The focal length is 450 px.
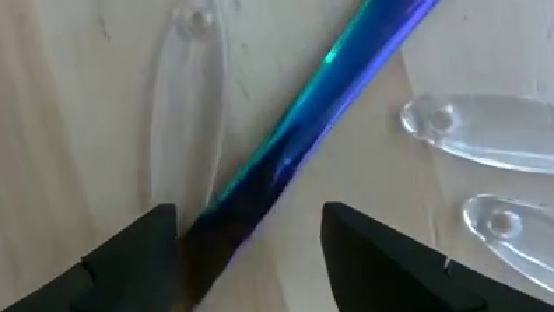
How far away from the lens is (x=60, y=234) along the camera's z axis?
113mm

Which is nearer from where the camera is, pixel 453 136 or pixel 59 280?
pixel 59 280

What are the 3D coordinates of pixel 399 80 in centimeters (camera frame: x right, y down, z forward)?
(3.0, -1.9, 11.9)

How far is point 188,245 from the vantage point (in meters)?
0.114

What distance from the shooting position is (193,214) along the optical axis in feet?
0.380

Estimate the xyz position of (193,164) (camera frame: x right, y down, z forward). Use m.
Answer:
(-0.022, 0.002, 0.116)

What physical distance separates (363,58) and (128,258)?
0.246 feet

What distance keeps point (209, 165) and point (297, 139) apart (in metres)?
0.023

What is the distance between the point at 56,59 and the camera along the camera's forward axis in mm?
113

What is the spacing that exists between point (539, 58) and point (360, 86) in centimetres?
4.5

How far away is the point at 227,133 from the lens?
0.116 m

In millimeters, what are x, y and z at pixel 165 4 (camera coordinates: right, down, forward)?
(-29, -39, 115)

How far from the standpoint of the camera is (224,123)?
11.6cm

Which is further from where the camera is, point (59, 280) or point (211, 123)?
point (211, 123)

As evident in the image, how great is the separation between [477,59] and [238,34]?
0.060 meters

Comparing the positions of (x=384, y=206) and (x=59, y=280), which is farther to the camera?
(x=384, y=206)

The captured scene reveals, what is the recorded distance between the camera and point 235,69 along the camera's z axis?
0.116 meters

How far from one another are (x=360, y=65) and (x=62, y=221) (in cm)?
8.6

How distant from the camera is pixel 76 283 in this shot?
64 mm

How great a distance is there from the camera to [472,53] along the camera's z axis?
12.1 centimetres
